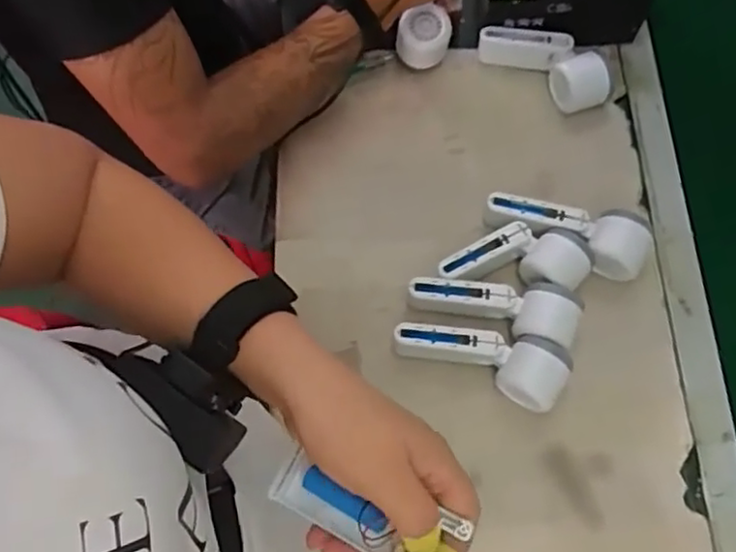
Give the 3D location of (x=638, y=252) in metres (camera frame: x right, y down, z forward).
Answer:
(0.265, -0.023, 0.636)

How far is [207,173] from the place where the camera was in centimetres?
64.5

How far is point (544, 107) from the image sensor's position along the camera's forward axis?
726 mm

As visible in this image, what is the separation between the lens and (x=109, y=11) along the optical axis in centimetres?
90.4

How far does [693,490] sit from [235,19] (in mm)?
836

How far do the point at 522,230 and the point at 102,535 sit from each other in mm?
506

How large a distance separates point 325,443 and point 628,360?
1.396 ft

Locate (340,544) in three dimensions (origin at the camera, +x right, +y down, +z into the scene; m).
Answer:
(-0.014, 0.140, 0.338)

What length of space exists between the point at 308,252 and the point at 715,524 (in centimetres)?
46.2

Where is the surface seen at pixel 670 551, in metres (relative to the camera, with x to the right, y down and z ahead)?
(0.271, 0.247, 0.582)

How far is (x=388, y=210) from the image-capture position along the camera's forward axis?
0.707 metres

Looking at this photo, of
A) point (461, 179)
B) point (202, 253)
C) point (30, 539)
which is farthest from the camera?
point (461, 179)

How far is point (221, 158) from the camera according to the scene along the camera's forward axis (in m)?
0.627

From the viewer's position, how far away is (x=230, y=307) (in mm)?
337

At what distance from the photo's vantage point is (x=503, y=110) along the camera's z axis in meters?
0.727

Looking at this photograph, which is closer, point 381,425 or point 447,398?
point 381,425

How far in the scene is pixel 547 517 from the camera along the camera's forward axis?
59.6 cm

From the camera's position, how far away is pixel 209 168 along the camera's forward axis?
637 millimetres

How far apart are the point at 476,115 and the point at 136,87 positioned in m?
0.363

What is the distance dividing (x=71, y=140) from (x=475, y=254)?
1.313ft

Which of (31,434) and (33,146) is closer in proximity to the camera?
(31,434)

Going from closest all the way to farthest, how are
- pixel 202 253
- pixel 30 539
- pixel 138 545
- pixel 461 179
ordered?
pixel 30 539, pixel 138 545, pixel 202 253, pixel 461 179

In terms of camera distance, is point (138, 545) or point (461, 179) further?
point (461, 179)
